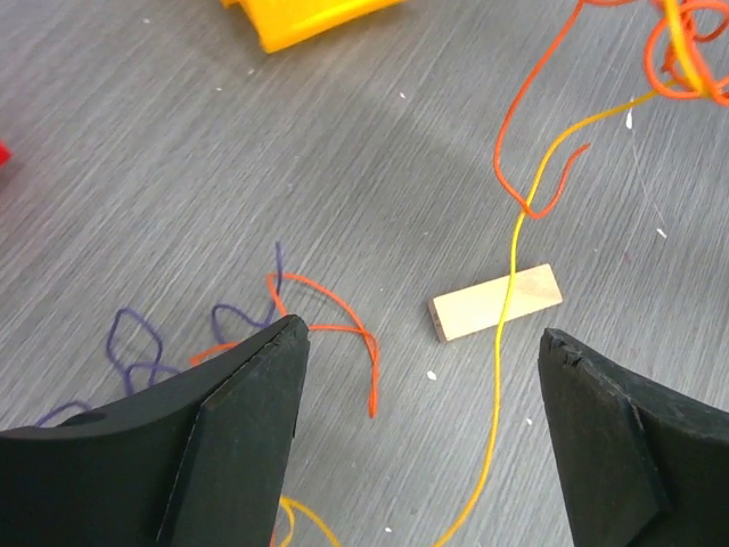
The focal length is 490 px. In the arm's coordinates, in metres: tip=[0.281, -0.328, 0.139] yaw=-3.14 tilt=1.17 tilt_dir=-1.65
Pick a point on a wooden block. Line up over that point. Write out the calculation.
Wooden block: pixel (466, 310)
Spot straight below the gripper: (376, 373)
Gap right in the image ~ 0.046 m
Gap up in the image ~ 0.034 m
Image right, in the arm's axes = (cos(yaw), sin(yaw)) = (cos(-3.14), sin(-3.14)) = (-1.000, -0.002)
Image up, in the arm's axes = (-sin(yaw), cos(yaw)) = (0.002, -1.000)
Move = gap right * image right + gap up * image up = 0.046 * (-1.000, -0.002) + 0.034 * (0.002, -1.000) = (-0.046, -0.034) m
New position = tip + move = (0.281, -0.328) + (-0.046, -0.034) = (0.235, -0.362) m
Distance to move = sqrt((-0.046)**2 + (-0.034)**2) = 0.057 m
Lined up before the move (within 0.02 m)? 0.057 >= 0.02, so no
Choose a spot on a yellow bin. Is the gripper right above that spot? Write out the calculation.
Yellow bin: pixel (288, 22)
Spot straight below the gripper: (376, 373)
Gap right in the image ~ -0.059 m
Gap up in the image ~ 0.181 m
Image right, in the arm's axes = (cos(yaw), sin(yaw)) = (cos(-3.14), sin(-3.14)) = (-1.000, -0.002)
Image up, in the arm's axes = (-sin(yaw), cos(yaw)) = (0.002, -1.000)
Move = gap right * image right + gap up * image up = -0.059 * (-1.000, -0.002) + 0.181 * (0.002, -1.000) = (0.059, -0.181) m
New position = tip + move = (0.281, -0.328) + (0.059, -0.181) = (0.340, -0.509) m
Distance to move = sqrt(0.059**2 + (-0.181)**2) = 0.190 m
Lined up (within 0.02 m)? 0.190 >= 0.02, so no
